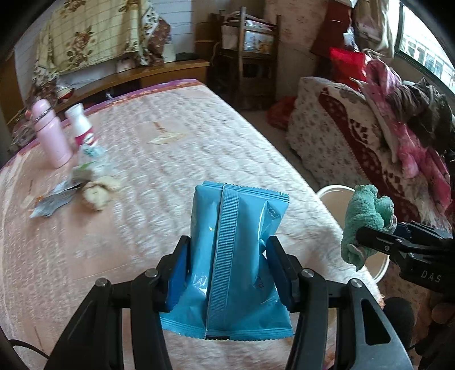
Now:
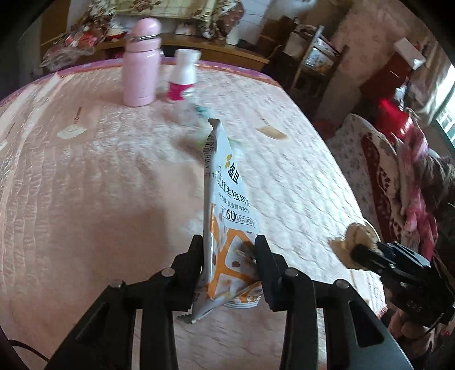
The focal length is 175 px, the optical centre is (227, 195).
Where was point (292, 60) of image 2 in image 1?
[231, 52]
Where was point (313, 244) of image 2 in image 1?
hidden
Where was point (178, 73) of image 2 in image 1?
[73, 128]
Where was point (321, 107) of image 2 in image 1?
[280, 85]
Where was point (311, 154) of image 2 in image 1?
[216, 139]
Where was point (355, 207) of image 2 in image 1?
[293, 179]
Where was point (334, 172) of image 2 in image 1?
[252, 146]
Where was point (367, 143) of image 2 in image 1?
[326, 99]
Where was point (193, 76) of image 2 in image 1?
[86, 124]
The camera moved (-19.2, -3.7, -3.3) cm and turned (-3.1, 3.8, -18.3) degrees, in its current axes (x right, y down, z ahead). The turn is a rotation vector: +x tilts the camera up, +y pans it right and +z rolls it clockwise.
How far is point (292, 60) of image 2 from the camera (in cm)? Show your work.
Match in image 1: (231, 52)
Lens distortion: too large to triangulate
Estimated depth ≈ 100.9 cm
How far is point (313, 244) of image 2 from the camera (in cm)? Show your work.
Match in image 1: hidden, so can't triangulate
Estimated depth ≈ 22.6 cm
